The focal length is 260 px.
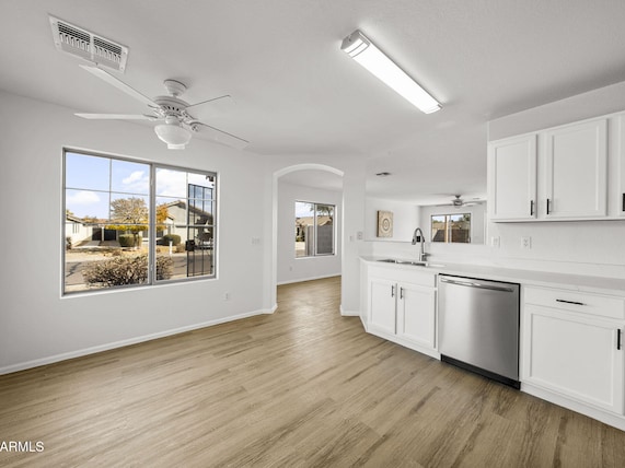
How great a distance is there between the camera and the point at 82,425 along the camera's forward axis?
6.02 feet

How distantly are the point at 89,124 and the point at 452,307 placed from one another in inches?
168

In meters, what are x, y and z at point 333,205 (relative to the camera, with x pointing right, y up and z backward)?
(0.64, 0.89, -7.95)

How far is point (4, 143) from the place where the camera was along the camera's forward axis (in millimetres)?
2465

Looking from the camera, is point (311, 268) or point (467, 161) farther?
point (311, 268)

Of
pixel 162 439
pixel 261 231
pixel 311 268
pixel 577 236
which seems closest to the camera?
pixel 162 439

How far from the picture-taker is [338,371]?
255cm

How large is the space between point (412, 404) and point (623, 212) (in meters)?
2.21

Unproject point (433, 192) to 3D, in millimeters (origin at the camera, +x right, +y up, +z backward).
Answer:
(3798, 1289, -8137)

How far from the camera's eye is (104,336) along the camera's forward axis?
297cm

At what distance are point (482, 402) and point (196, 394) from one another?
7.59 ft

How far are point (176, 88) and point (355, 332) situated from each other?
11.0ft

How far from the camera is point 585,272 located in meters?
2.29

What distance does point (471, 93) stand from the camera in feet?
7.68

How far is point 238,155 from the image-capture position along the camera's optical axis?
4074mm

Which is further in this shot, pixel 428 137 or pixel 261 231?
pixel 261 231

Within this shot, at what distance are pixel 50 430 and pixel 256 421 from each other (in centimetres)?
138

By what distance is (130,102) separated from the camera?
2585 millimetres

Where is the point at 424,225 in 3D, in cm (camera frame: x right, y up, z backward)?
(486, 37, -1134)

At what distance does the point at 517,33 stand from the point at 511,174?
130 cm

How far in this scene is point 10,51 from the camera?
190cm

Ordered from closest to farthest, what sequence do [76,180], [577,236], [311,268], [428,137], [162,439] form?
[162,439] < [577,236] < [76,180] < [428,137] < [311,268]
